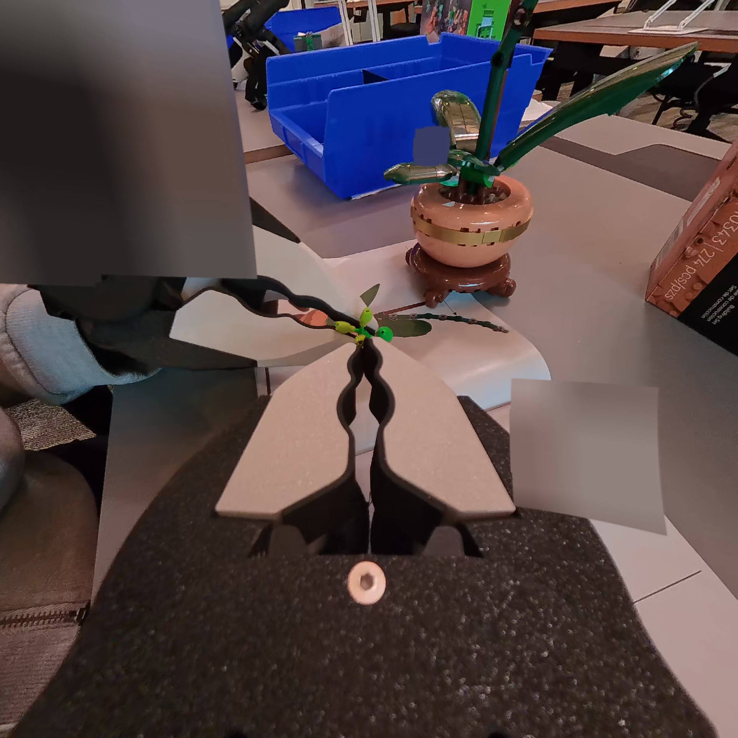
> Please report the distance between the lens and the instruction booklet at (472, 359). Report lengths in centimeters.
20.1 cm, roughly.
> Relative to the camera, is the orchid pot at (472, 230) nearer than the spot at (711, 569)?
No
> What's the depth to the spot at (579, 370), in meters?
It's 0.201 m away.
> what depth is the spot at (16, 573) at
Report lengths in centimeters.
18.7 cm or so.
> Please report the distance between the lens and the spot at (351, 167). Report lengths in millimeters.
About 348 mm.
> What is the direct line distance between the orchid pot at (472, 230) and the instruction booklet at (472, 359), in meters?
Roughly 0.081 m.
